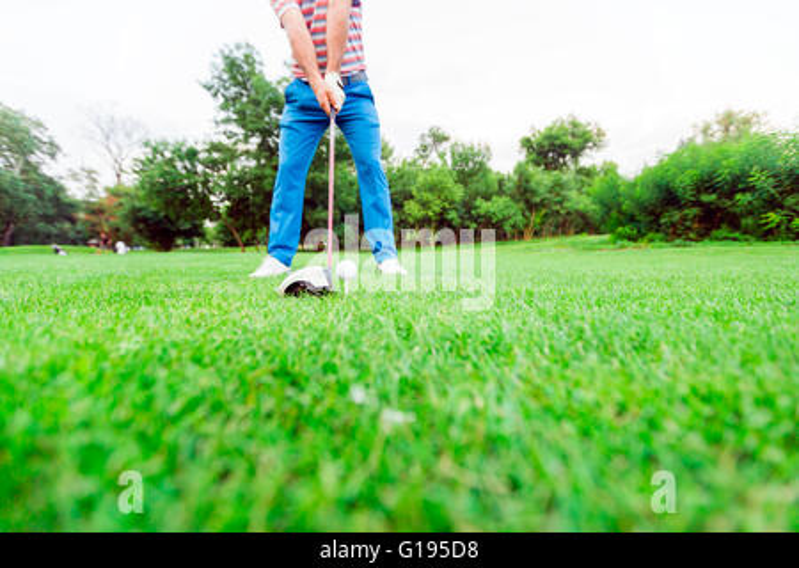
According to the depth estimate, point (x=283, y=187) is 2.84 metres from the camera.
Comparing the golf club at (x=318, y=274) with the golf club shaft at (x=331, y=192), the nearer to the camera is the golf club.
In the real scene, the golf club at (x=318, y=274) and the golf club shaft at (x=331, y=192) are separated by 0.63 metres, point to point.
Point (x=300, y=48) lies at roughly 2.59 metres from the camera.
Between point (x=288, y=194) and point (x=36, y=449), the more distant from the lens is point (x=288, y=194).
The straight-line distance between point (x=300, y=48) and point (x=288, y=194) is 0.84 metres.
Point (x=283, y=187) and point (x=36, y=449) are 2.21 metres apart.
